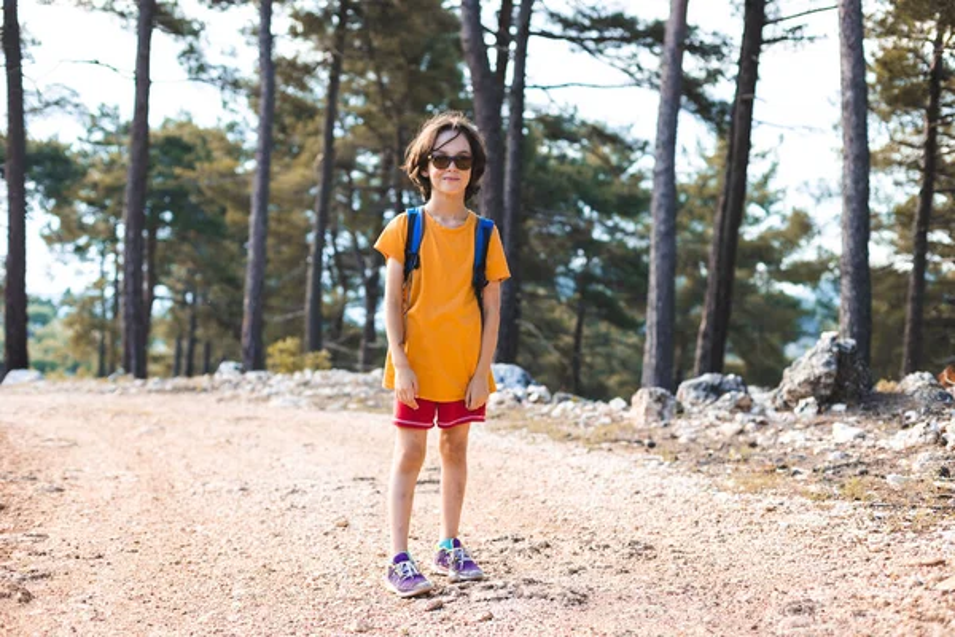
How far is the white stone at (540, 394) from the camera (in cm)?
1050.4
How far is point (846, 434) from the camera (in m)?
6.465
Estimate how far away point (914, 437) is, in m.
5.973
